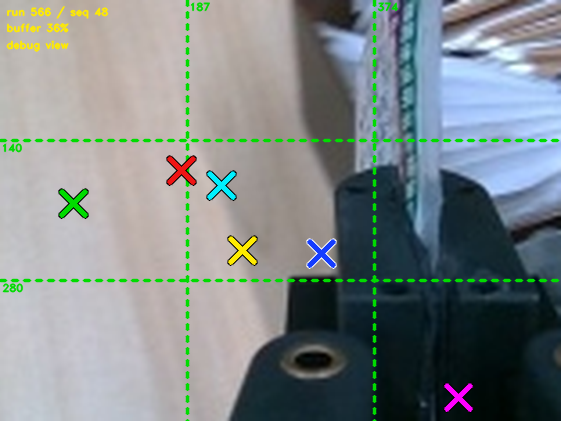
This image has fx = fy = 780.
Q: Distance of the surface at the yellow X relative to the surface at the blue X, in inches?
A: 1.0
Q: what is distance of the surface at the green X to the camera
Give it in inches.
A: 10.1
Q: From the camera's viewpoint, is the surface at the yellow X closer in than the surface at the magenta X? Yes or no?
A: no
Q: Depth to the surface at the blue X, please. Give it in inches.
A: 9.4
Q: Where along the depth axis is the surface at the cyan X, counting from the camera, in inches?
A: 10.1
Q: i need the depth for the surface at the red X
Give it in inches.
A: 10.2
